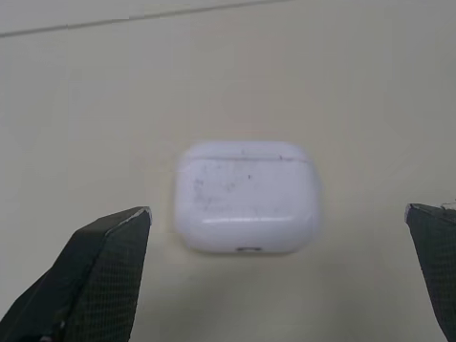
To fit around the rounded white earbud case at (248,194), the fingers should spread 5 cm.
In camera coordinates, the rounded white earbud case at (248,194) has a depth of 13 cm.
